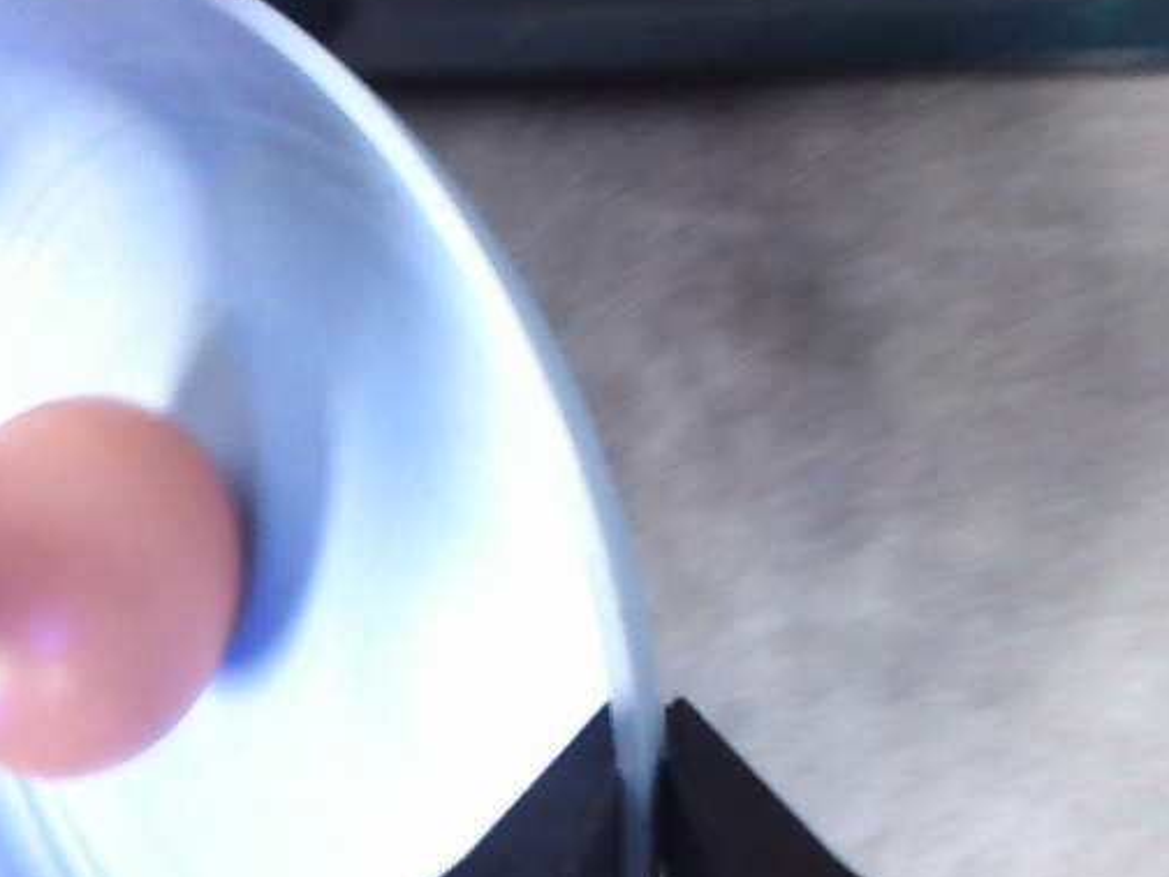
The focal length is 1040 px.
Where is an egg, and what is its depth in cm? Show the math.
Pixel: (75, 584)
Opposite edges: (3, 765), (145, 410)
Size in the image = √((145 − 3)² + (765 − 410)²) = 382 px
True size ≈ 5.5 cm
Distance = focal length × true size ÷ size in the image = 1040 × 5.5 ÷ 382 = 15.0 cm
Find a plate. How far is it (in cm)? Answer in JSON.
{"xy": [459, 345], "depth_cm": 13.4}
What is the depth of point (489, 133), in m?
0.22
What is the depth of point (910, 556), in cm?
17.9
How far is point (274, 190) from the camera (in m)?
0.15
